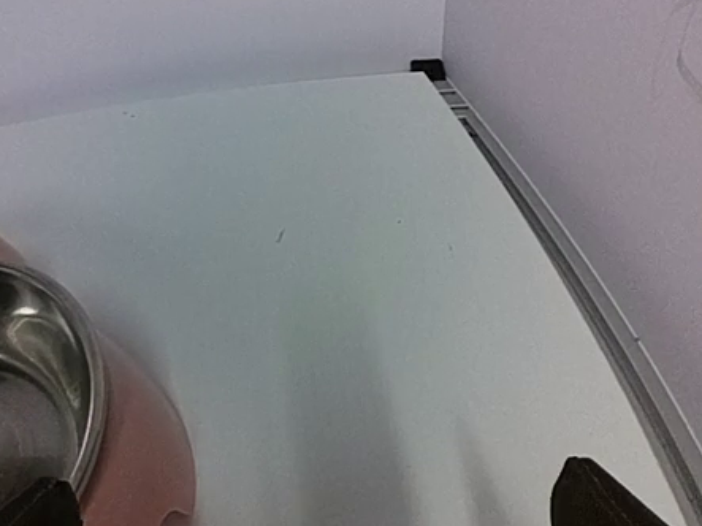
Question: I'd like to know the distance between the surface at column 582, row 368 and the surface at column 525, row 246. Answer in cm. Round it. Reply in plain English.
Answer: 8 centimetres or so.

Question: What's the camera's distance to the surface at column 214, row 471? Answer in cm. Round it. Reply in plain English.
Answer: The depth is 19 centimetres.

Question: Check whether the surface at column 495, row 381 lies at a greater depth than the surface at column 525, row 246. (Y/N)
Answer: N.

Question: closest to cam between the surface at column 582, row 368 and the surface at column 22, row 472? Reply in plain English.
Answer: The nearer one is the surface at column 22, row 472.

